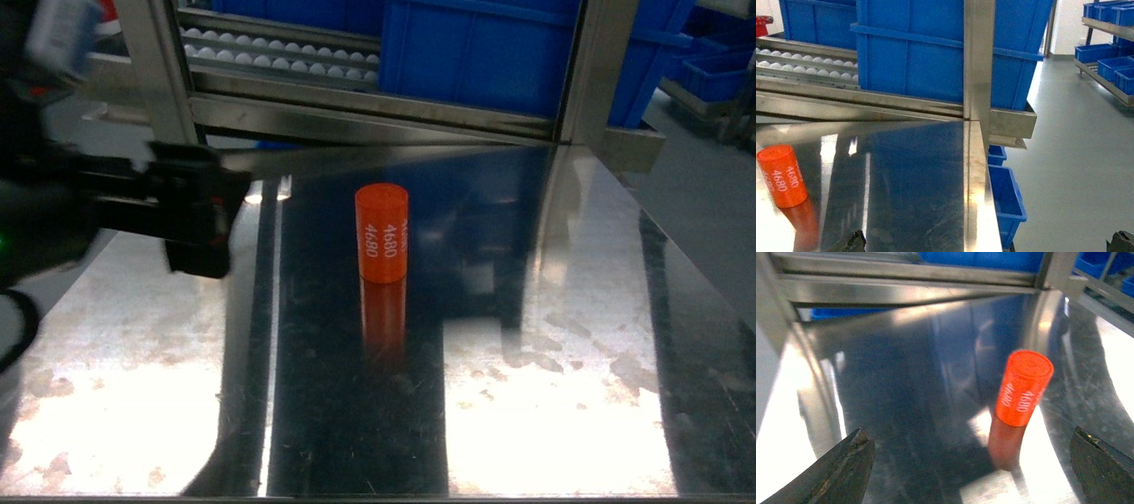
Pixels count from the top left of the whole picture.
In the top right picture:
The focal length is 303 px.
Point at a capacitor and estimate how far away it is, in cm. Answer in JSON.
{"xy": [782, 175], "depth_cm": 42.3}
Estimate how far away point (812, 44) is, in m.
1.15
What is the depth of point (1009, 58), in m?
0.76
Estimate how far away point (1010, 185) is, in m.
1.27
